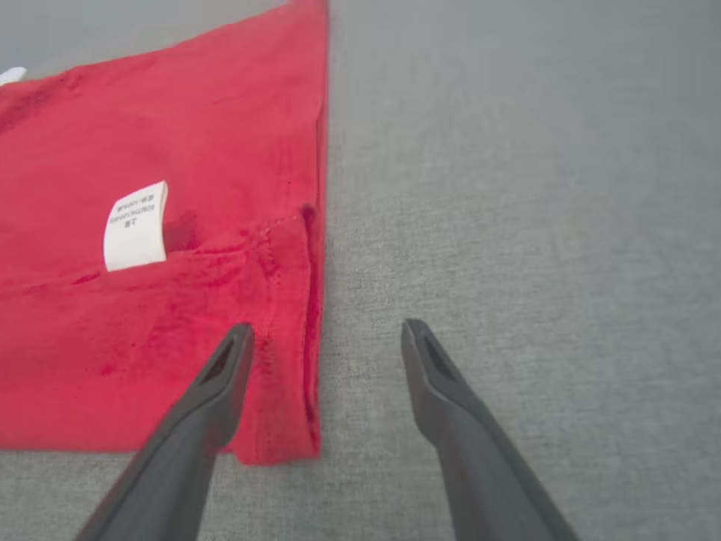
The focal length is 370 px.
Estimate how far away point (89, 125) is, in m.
0.219
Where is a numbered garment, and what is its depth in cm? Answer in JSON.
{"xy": [20, 350], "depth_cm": 14.8}
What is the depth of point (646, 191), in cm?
11.8
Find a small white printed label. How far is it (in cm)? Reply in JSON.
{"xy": [134, 249], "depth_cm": 13.8}
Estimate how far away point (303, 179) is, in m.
0.151
